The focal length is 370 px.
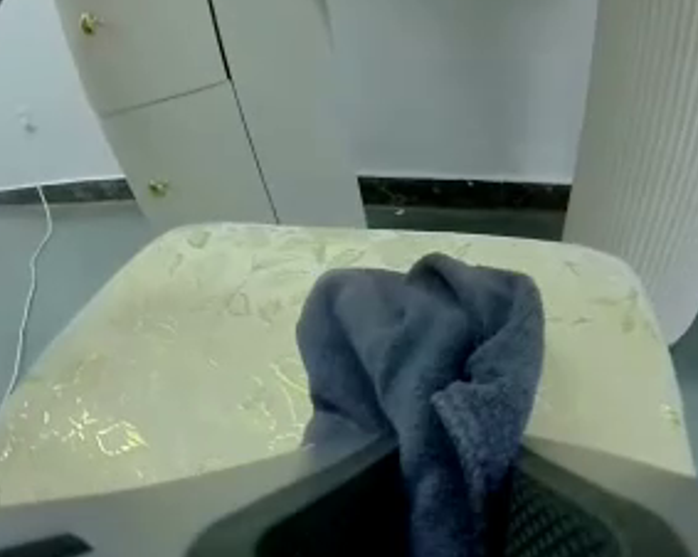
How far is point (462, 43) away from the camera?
699 mm

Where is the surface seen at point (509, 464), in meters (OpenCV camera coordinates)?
(0.039, 0.048, 0.084)

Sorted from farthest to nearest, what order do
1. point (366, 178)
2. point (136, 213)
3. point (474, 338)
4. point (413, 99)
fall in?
point (136, 213) > point (366, 178) > point (413, 99) > point (474, 338)

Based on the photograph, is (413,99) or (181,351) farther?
(413,99)

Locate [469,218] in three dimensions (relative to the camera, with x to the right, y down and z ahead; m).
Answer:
(0.321, -0.163, 0.953)

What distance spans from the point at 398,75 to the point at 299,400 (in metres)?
0.847

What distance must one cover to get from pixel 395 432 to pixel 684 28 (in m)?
0.451

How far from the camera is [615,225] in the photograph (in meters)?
0.432

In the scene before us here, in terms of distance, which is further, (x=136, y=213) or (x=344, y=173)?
(x=136, y=213)

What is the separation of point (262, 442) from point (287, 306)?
0.068m

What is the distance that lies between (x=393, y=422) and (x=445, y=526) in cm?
3.2

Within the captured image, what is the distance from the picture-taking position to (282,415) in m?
0.144

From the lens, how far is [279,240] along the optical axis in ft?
0.775

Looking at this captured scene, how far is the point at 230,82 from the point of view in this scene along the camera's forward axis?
0.434 meters

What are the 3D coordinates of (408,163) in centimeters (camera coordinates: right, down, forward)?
(15.0, -30.5, 95.1)

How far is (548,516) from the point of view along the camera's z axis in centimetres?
6.7

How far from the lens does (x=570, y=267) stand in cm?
16.9

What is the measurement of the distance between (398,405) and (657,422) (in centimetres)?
9.9

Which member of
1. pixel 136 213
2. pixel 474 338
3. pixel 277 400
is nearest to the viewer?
pixel 474 338

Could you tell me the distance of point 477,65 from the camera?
0.719m

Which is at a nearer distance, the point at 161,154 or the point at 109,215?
the point at 161,154

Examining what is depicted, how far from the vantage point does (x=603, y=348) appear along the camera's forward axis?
0.422 feet

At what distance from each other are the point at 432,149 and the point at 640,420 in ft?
2.919
